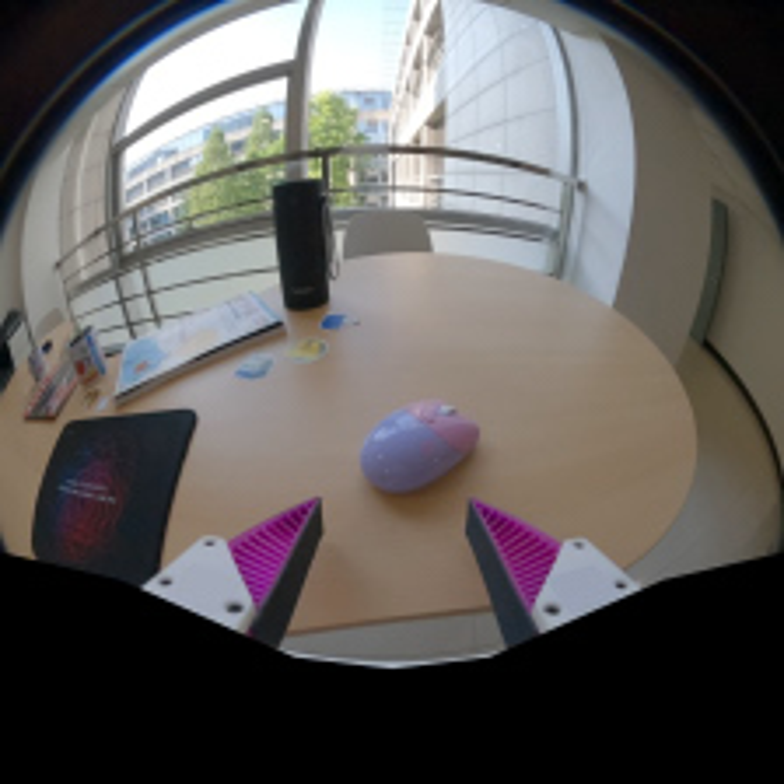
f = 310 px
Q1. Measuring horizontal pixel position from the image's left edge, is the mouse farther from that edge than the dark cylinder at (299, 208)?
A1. yes

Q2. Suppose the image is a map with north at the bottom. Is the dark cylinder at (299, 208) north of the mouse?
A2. no

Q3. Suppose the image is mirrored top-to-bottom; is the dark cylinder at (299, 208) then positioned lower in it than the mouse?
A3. yes

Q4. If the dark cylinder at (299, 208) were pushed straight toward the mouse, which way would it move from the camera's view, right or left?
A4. right

